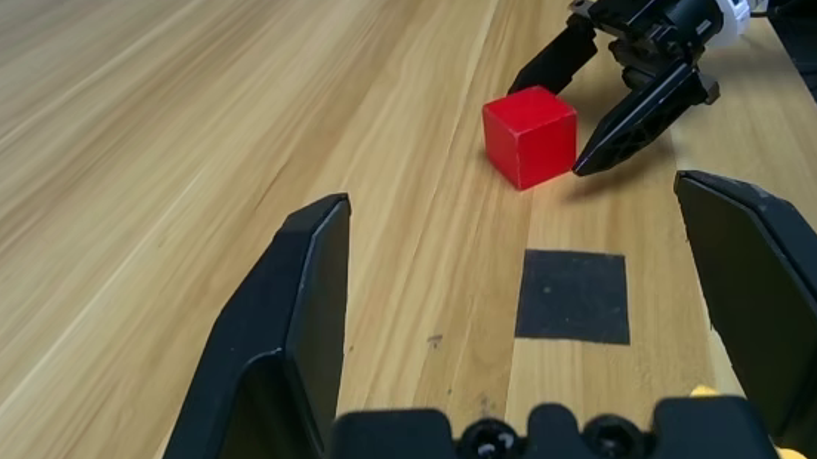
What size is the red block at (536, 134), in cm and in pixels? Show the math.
Physical size: about 5.6 cm
Edge pixels: (487, 153), (576, 120)
Apparent size = sqrt((576 - 487)^2 + (153 - 120)^2) = 95 px
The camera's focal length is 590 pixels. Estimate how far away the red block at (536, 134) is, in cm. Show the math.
Depth = focal length * physical size / apparent size = 590 * 5.6 / 95 = 34.8 cm
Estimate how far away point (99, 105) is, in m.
0.482
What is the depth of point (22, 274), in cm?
32.4
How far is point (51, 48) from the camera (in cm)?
60.2
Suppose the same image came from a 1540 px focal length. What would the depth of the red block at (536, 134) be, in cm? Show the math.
Depth = focal length * physical size / apparent size = 1540 * 5.6 / 95 = 90.8 cm
